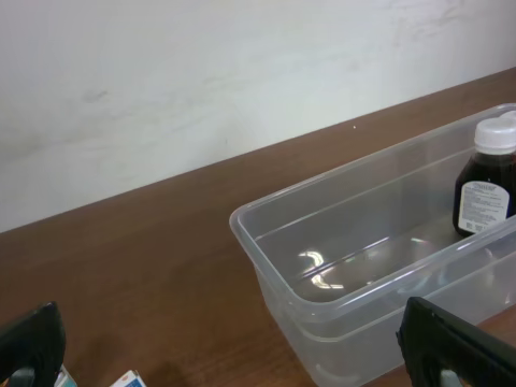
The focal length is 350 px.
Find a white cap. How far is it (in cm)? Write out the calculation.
Pixel: (498, 132)
Edge pixels: (497, 118), (497, 154)
Size in the image = 154 - 118 = 36 px
True size ≈ 2.9 cm
Distance from the camera = focal length · true size / size in the image = 350 · 2.9 / 36 = 28.2 cm
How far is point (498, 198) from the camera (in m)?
0.30
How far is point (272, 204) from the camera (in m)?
0.30
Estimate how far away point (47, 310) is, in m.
0.09
